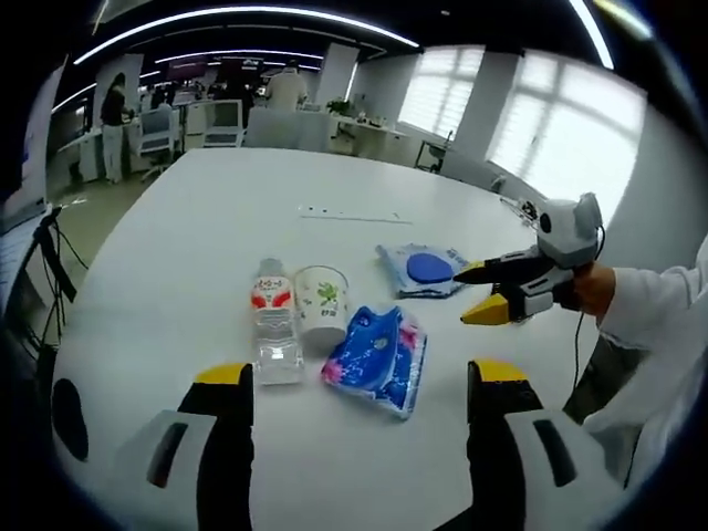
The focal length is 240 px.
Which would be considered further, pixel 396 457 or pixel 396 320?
pixel 396 320

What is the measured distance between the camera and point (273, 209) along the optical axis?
0.486 m

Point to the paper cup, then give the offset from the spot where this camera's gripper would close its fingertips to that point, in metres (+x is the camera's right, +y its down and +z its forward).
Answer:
(322, 306), offset (-0.038, -0.003, 0.123)

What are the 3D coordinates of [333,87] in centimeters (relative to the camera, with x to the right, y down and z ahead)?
(-65.2, -426.2, 448.3)

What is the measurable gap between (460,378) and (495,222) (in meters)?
0.816

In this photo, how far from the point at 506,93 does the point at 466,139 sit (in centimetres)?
93.8

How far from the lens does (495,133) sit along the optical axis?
86.09 inches

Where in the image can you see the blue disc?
(422, 270)

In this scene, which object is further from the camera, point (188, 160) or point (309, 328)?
point (188, 160)

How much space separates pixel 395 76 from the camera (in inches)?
154.88

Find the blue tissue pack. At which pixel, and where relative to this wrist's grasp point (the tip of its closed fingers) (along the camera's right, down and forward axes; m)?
[376,358], offset (0.022, 0.063, 0.137)

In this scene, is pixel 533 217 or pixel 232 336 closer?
pixel 232 336

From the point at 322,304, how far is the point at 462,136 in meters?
3.376

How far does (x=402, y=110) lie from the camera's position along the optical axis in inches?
154.12

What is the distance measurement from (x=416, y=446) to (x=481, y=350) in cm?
19.8

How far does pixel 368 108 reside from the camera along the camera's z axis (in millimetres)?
5000

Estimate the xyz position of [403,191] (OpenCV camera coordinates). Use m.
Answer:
(0.153, -0.254, 0.797)

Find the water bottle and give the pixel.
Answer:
[273, 322]

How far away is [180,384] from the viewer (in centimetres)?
17.1

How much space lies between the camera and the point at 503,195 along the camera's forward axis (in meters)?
2.244

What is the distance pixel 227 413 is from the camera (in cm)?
6.1
